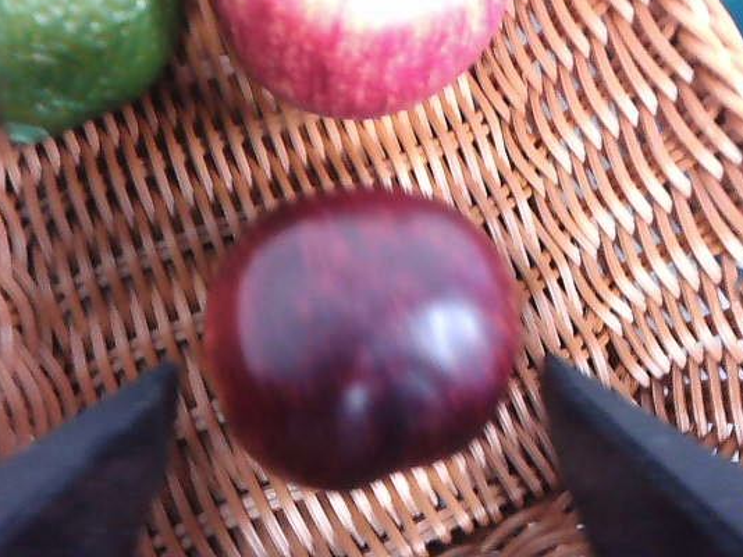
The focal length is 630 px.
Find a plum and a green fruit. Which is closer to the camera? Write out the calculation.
Plum: at (359, 334), depth ≈ 10.2 cm
Green fruit: at (48, 2), depth ≈ 12.7 cm
Depths: 10.2 < 12.7
Closer: plum
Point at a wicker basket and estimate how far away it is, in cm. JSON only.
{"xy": [630, 167], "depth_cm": 15.6}
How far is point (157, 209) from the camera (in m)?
0.166
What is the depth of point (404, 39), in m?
0.122
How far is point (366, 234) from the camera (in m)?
0.109
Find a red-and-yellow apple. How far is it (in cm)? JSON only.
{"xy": [352, 2], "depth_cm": 11.9}
